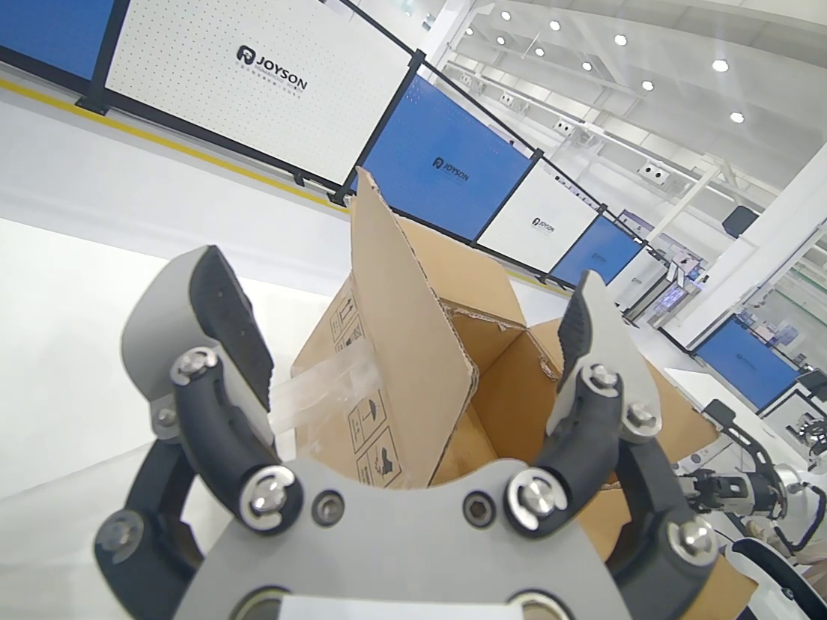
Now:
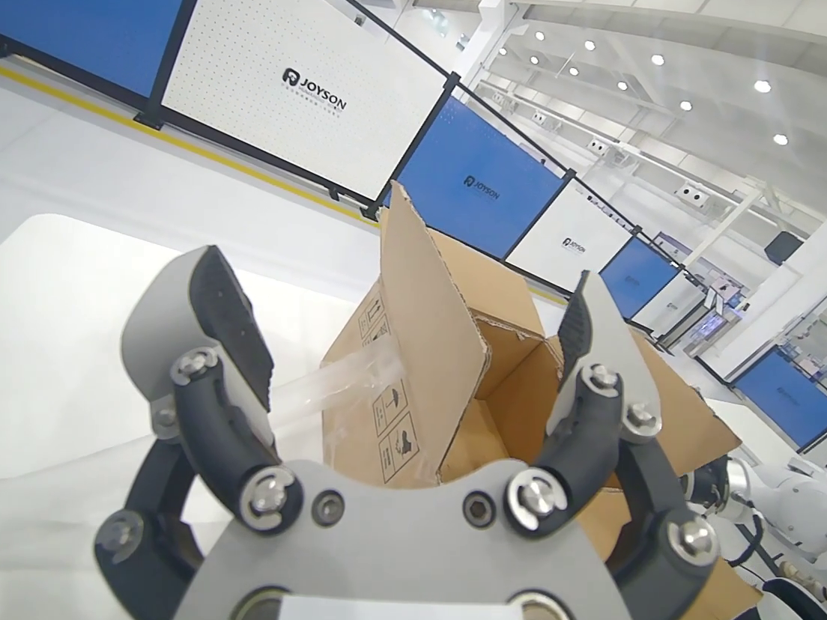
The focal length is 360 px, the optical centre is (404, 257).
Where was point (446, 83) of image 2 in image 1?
[411, 61]
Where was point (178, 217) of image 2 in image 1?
[130, 209]
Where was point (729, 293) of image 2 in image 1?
[690, 266]
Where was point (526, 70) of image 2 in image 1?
[493, 51]
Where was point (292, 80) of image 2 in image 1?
[247, 58]
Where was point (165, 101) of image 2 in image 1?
[108, 83]
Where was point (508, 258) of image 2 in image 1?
[479, 240]
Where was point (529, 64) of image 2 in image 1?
[496, 44]
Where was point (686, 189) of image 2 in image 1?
[648, 168]
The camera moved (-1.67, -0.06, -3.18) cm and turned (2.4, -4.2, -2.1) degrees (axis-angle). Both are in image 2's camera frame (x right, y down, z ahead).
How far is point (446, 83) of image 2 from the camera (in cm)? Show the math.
Same point in image 1: (411, 61)
Lens distortion: small
With the camera's turn undone = (411, 61) rotated by (-2.4, 4.2, 2.1) degrees = (444, 80)
Disparity in y = 80 - 83 = -3 px, too small to triangulate
Depth by eye ~ 233.1 cm
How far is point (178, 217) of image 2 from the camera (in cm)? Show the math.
Same point in image 1: (130, 209)
Lens distortion: too large to triangulate
Depth by eye ~ 150.1 cm
